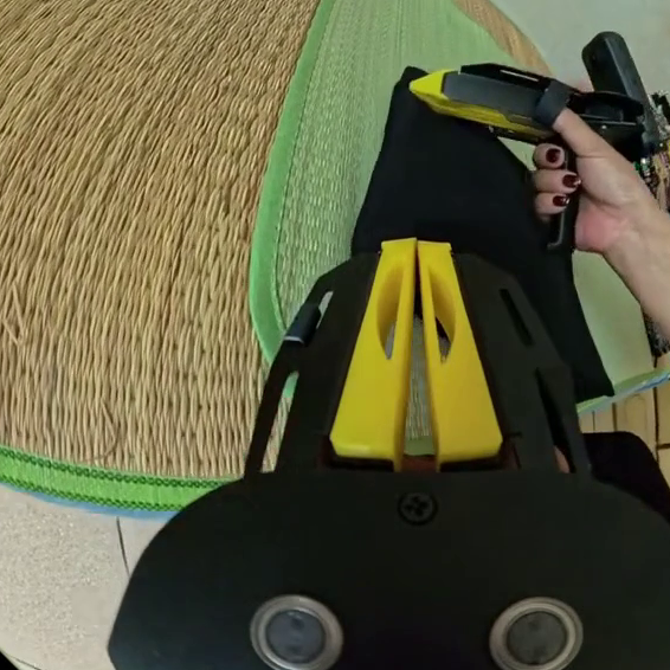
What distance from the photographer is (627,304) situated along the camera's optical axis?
2.393ft

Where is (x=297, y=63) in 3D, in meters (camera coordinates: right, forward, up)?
(-0.047, 0.227, 0.229)

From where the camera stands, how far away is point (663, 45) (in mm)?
480

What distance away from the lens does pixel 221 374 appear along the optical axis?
0.578 ft

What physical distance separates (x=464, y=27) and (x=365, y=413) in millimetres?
784

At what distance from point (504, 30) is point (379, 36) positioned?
746 millimetres

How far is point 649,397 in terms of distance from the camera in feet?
5.043

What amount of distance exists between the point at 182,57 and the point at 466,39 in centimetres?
59.3

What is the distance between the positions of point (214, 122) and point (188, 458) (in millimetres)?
199

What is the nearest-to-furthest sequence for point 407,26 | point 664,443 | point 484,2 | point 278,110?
point 278,110 < point 407,26 < point 484,2 < point 664,443

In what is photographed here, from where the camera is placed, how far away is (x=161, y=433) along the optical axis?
15.6 cm

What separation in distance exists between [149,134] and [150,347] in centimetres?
12.3

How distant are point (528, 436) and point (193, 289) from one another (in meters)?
0.169

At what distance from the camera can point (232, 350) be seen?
18.1 centimetres

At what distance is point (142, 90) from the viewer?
161 mm

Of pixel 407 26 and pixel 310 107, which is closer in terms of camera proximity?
pixel 310 107

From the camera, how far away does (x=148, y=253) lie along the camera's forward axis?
163 millimetres

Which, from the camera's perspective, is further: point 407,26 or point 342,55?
point 407,26

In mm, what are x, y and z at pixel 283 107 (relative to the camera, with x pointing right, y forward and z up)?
(-48, 216, 168)

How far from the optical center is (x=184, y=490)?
15.6cm

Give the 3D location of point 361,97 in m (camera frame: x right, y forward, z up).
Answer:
(0.015, 0.262, 0.222)

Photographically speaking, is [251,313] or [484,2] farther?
[484,2]

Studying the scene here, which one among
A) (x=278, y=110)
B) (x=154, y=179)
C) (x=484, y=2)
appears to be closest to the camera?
(x=154, y=179)
